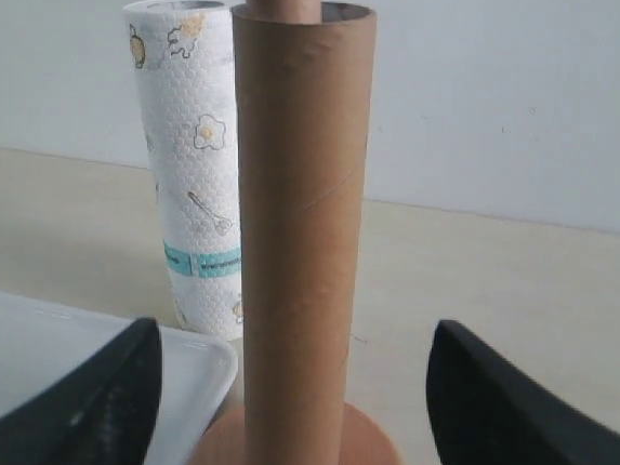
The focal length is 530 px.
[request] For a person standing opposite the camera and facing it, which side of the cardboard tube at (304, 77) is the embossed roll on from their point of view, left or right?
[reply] right
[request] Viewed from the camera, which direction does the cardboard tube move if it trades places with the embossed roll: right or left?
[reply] left
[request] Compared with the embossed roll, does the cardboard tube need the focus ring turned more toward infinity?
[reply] no
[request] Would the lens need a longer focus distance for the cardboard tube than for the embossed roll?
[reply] no
